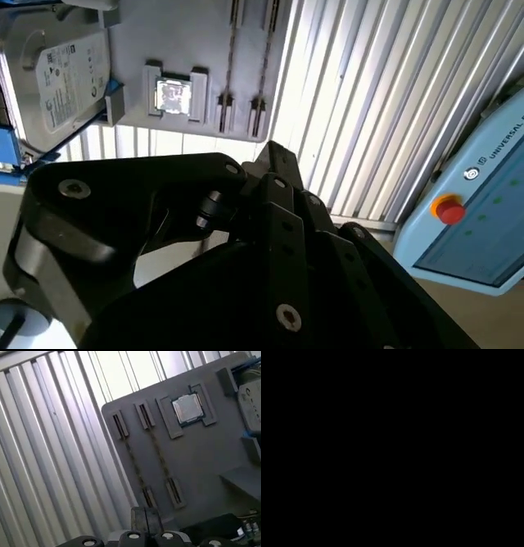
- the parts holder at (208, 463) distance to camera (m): 0.369
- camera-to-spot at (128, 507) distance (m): 0.381
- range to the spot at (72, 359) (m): 0.363
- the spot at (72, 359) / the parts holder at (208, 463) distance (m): 0.228
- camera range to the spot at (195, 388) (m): 0.352
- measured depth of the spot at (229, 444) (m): 0.367
